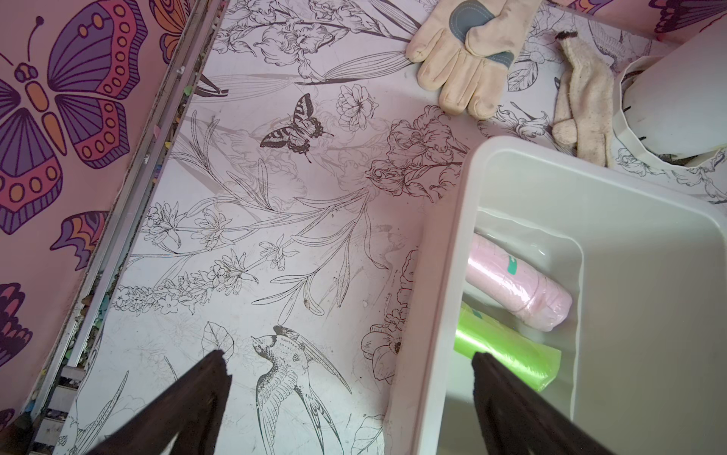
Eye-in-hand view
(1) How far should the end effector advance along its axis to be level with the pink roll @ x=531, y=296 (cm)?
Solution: 14.5 cm
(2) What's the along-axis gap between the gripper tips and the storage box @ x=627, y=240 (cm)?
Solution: 14.2 cm
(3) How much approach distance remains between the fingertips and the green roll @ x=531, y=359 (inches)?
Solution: 4.2 in
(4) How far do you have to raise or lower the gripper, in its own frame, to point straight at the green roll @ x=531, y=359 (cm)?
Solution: Down 13.9 cm
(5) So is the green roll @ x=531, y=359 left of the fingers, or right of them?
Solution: Right
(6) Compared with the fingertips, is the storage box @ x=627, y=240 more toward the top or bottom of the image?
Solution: Top
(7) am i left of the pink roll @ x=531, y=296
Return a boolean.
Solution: True
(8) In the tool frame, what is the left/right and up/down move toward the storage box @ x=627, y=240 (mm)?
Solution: Right 257 mm, then down 33 mm
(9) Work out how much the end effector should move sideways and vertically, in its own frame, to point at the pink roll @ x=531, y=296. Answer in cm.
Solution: Right 19.0 cm, then down 9.8 cm
